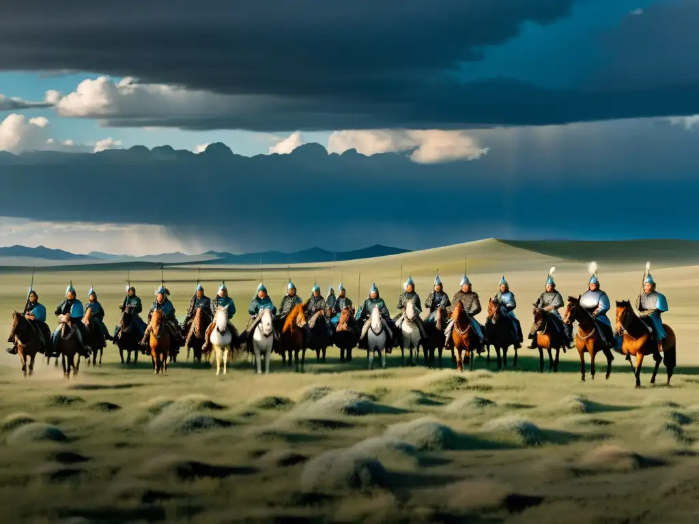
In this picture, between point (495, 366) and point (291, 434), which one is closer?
point (291, 434)

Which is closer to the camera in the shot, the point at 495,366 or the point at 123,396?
the point at 123,396

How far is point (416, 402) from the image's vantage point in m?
26.8

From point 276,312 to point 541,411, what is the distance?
35.7 feet

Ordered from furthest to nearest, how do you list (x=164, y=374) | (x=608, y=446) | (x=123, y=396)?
1. (x=164, y=374)
2. (x=123, y=396)
3. (x=608, y=446)

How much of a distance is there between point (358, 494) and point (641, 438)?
724 centimetres

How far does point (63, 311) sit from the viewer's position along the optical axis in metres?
33.0

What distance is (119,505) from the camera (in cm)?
1634

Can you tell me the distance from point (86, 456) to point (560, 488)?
747 cm

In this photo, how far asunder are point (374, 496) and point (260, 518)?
1.99 metres

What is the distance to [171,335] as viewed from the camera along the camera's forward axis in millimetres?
34188

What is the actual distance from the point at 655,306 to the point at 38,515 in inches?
738

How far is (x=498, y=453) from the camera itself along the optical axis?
819 inches

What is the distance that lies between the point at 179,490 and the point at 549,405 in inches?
428

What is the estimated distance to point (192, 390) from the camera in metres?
29.2

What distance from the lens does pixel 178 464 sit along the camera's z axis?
18.5m

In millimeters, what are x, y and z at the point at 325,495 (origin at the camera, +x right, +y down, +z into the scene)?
(-324, 3129, 17000)

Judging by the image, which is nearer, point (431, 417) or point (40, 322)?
point (431, 417)

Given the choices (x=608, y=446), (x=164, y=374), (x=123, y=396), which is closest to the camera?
(x=608, y=446)

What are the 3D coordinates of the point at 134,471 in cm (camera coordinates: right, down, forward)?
(-314, 306, 1852)

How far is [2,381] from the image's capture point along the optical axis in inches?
1243

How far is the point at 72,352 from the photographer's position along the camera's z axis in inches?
1251

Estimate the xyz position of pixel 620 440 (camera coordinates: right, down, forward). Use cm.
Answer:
(474, 312, 2223)
